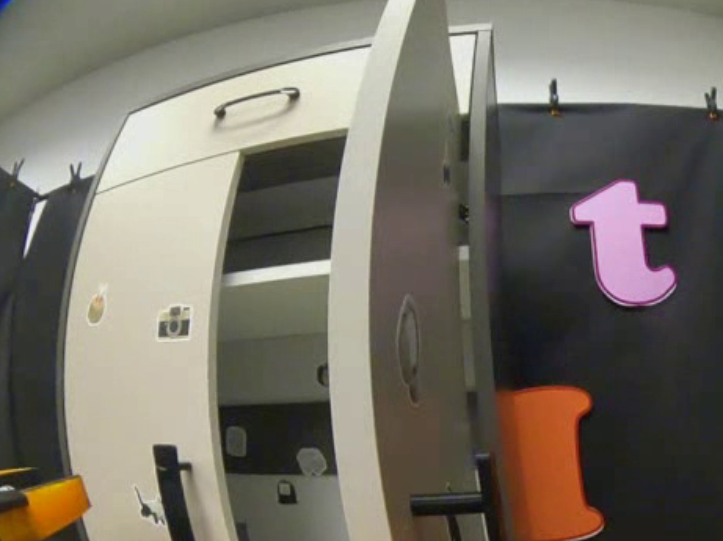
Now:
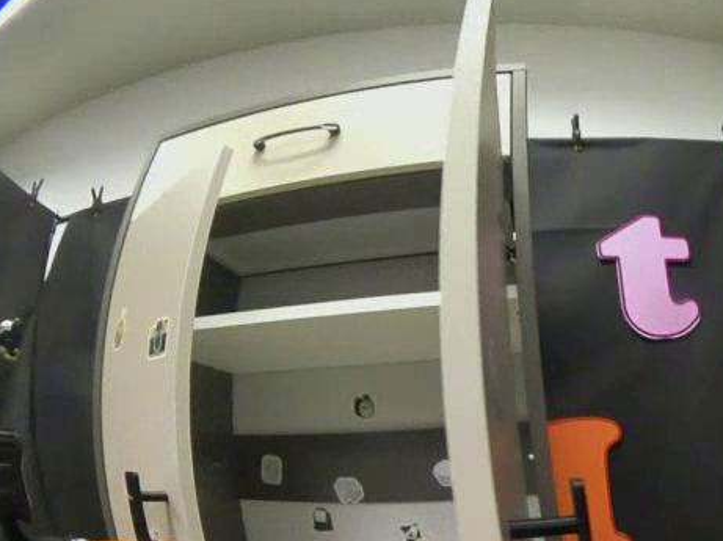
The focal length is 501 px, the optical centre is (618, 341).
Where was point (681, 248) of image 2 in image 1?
[658, 214]
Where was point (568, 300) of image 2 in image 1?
[538, 265]
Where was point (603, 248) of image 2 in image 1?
[576, 213]
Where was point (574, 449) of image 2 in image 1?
[542, 420]
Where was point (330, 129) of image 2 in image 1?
[289, 93]
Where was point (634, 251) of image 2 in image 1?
[609, 216]
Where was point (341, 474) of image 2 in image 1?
[303, 445]
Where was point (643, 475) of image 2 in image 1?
[614, 449]
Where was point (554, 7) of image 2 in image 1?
out of view
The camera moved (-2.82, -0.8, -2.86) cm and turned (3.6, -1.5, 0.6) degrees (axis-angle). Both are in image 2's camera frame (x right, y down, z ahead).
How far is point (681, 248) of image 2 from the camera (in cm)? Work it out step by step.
Match in image 1: (658, 214)
Lens distortion: too large to triangulate
Estimated depth ≈ 109.0 cm
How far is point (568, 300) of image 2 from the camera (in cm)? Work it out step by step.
Match in image 1: (538, 265)
Lens distortion: too large to triangulate
Estimated depth ≈ 100.7 cm
